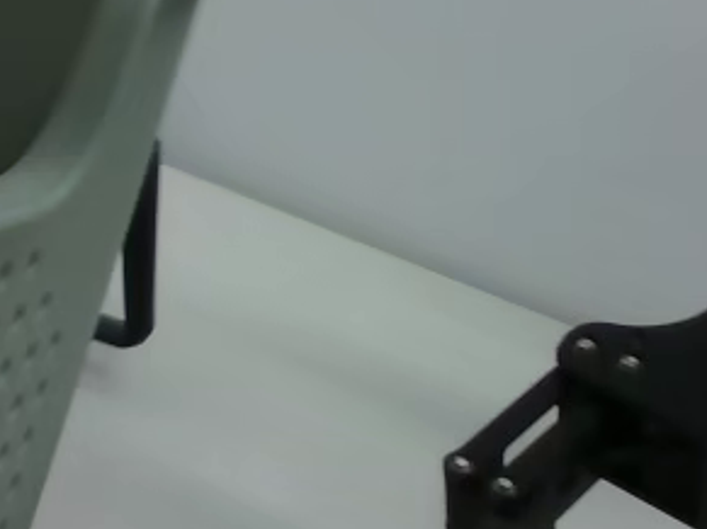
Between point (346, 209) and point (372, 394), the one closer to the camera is point (372, 394).
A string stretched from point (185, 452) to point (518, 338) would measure 0.29 meters.
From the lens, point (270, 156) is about 0.88 meters away.
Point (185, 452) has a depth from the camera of 0.52 meters.
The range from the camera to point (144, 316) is 0.54 meters.
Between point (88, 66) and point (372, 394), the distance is 0.42 meters.
